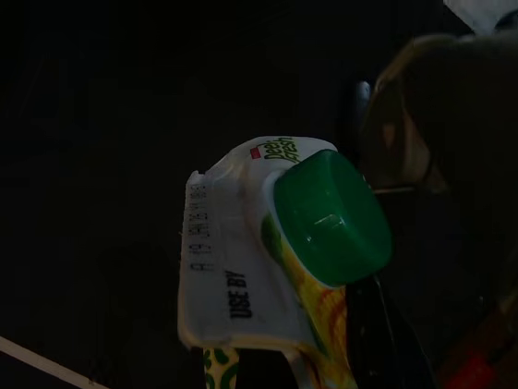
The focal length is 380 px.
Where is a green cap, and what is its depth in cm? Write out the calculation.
Position in the image: (331, 219)
Edges: (299, 163), (365, 278)
Size in pixels = sqrt((365 - 299)^2 + (278 - 163)^2) = 133 px
Real size ≈ 2.5 cm
Distance from the camera = focal length * real size / size in pixels = 380 * 2.5 / 133 = 7.1 cm
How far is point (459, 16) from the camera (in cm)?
63.1
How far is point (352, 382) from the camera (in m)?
0.07
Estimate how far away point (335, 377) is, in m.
0.06
